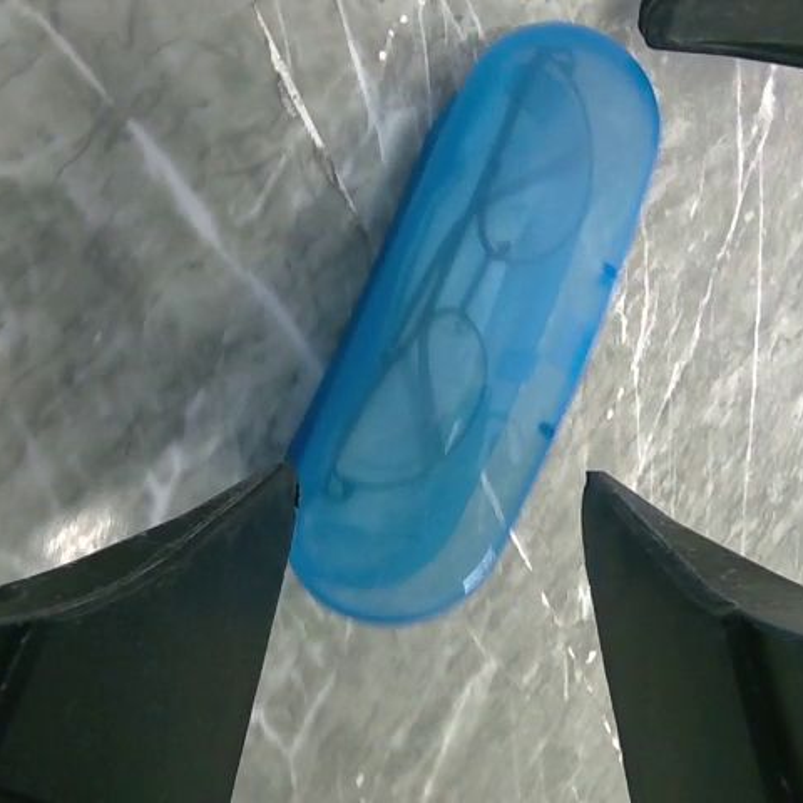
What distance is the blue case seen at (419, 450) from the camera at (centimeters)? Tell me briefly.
In this image, the depth of the blue case seen at (419, 450) is roughly 19.9 cm.
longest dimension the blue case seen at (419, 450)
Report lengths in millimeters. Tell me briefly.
Judging from the image, the blue case seen at (419, 450) is about 193 mm long.
